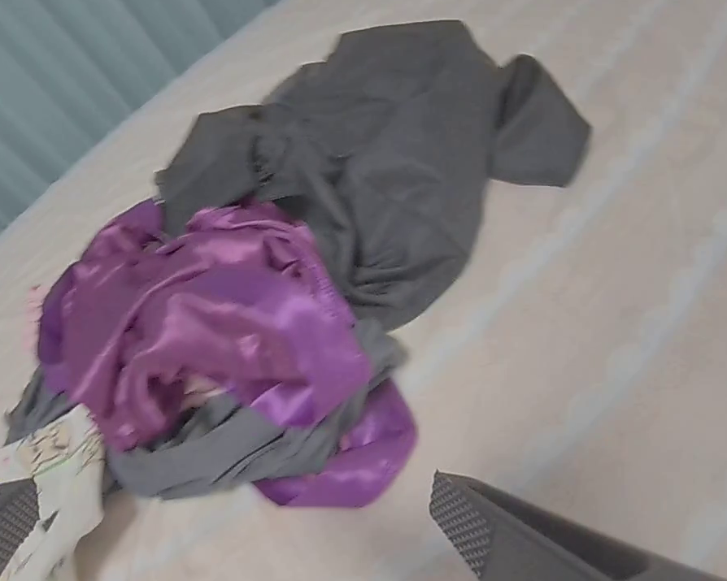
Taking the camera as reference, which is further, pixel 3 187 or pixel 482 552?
pixel 3 187

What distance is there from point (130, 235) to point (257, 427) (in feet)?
0.577

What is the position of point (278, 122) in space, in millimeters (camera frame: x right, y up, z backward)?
(-58, 124, -293)

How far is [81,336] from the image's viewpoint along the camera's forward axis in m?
0.208

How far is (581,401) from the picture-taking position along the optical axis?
0.200 metres

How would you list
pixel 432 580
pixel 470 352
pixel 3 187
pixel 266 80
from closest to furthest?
1. pixel 432 580
2. pixel 470 352
3. pixel 266 80
4. pixel 3 187

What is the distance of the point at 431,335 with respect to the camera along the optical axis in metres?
0.252

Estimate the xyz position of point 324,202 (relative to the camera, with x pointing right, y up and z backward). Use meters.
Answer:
(-0.022, 0.052, -0.252)

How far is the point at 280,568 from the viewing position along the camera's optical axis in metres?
0.192

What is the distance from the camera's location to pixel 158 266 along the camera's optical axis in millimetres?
227

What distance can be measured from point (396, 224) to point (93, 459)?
25.5 centimetres

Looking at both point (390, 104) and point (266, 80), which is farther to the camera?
point (266, 80)

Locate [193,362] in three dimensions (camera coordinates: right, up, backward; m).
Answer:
(-0.066, -0.029, -0.158)

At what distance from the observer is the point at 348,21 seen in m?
0.627

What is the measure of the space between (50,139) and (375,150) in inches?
51.62

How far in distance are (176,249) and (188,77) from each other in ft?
2.770

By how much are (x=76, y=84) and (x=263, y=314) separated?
1354 mm

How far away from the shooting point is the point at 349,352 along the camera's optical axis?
18.3cm

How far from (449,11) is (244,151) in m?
0.412

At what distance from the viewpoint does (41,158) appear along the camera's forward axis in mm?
1040

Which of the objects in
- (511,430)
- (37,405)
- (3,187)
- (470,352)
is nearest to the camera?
(511,430)

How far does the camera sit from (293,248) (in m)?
0.233
